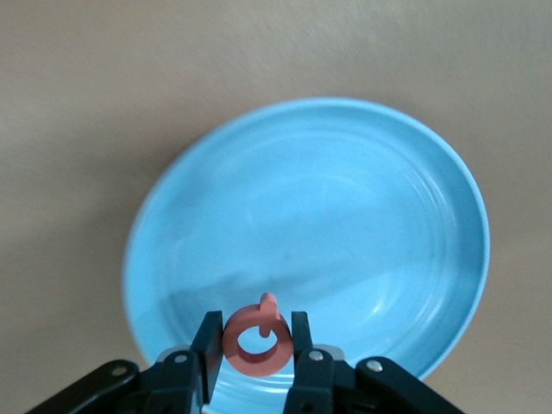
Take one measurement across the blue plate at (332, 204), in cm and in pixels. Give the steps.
Actual span ≈ 18.5 cm
Edges: (134, 223), (489, 244)
Span in the image = √((489 - 134)² + (244 - 223)²) = 356 px
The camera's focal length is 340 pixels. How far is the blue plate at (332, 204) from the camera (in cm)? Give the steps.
Depth = focal length × actual span / span in the image = 340 × 18.5 / 356 = 17.7 cm
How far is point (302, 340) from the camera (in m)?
0.129
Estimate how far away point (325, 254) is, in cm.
19.4
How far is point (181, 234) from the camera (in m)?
0.175
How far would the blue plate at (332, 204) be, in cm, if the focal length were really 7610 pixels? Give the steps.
Depth = focal length × actual span / span in the image = 7610 × 18.5 / 356 = 395.5 cm
